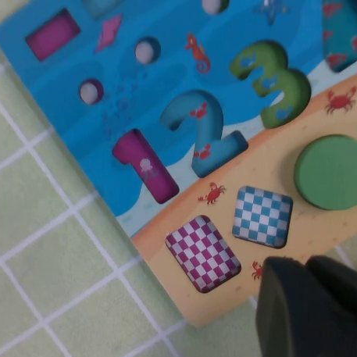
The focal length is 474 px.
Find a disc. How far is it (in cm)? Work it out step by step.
Position in the image: (335, 173)
Edge pixels: (332, 135), (332, 209)
Size in pixels = 209 - 135 = 74 px
True size: about 3.4 cm
Depth = focal length * true size / size in pixels = 474 * 3.4 / 74 = 21.8 cm
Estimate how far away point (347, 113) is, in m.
0.220
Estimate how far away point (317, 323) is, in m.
0.080
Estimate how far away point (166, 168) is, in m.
0.233
